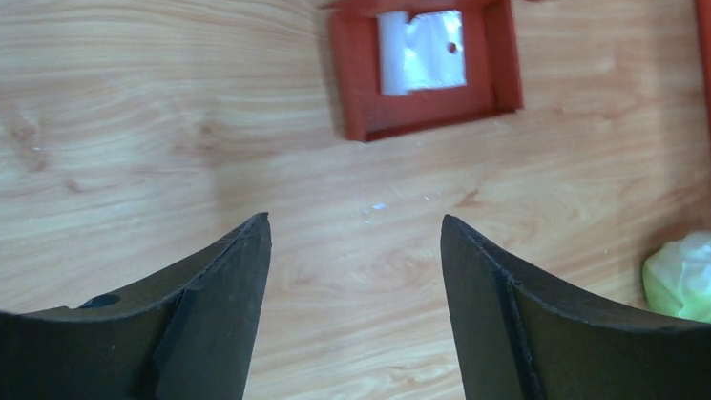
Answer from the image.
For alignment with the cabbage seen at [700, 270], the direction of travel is right.
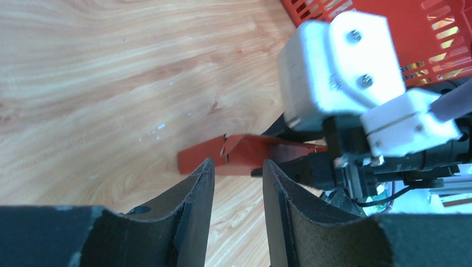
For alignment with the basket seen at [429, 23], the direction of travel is right.
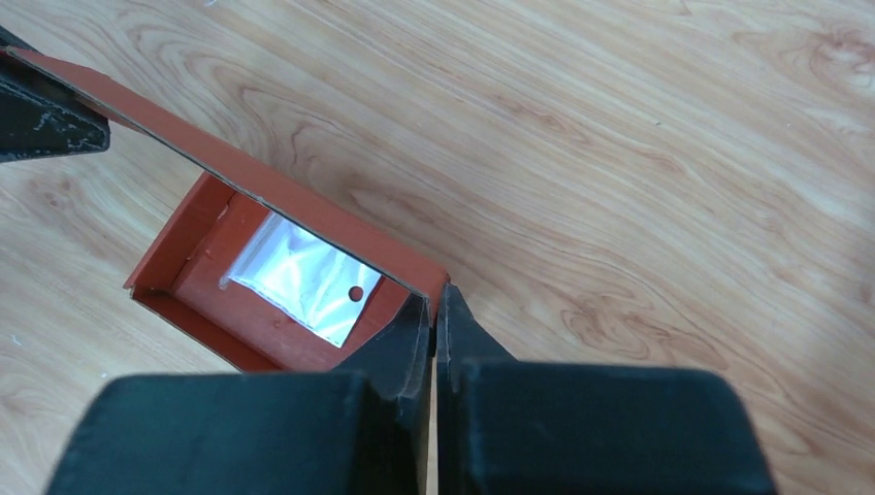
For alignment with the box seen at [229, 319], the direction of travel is left.
